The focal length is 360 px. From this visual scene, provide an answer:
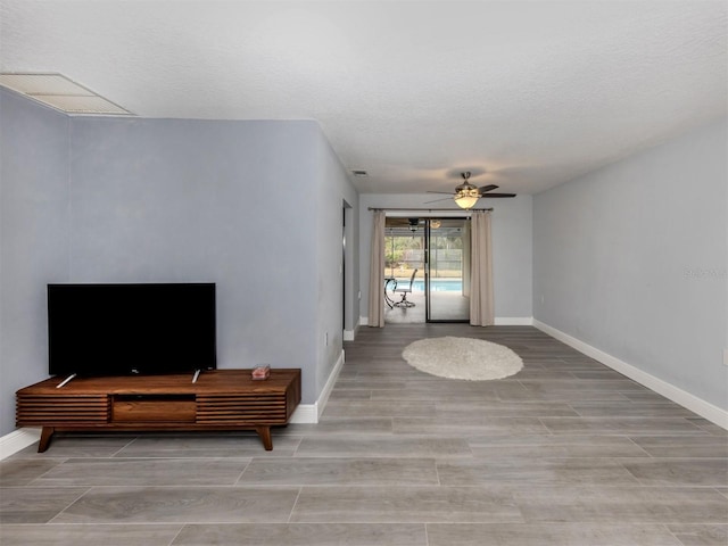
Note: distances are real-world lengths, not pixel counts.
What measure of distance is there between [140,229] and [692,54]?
3865 mm

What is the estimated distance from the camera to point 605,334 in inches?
180

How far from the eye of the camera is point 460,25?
1772 millimetres

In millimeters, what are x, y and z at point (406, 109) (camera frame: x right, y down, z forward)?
(326, -1247, 2783)

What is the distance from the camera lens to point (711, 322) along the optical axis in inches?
120

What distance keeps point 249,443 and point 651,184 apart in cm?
450

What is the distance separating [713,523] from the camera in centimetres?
186

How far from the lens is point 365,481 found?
220 cm

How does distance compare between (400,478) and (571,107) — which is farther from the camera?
(571,107)

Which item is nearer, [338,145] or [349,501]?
[349,501]

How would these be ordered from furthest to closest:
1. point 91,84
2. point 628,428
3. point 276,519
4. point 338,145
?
point 338,145 → point 628,428 → point 91,84 → point 276,519

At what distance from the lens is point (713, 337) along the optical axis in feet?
9.88

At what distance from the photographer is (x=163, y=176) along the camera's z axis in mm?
2982

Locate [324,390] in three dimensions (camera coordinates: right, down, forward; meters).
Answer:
(-0.36, 1.09, 3.38)

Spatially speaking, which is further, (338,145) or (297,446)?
(338,145)

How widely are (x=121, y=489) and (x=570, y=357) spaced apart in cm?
493

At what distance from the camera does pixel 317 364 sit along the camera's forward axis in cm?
310

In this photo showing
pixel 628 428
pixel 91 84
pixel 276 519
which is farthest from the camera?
pixel 628 428

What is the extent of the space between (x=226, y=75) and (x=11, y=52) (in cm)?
112

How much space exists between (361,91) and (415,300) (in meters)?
7.78

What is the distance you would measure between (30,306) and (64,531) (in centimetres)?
162

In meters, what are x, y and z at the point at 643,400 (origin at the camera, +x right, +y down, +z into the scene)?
(2.61, 1.20, 3.41)

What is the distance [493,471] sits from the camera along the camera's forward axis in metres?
2.30
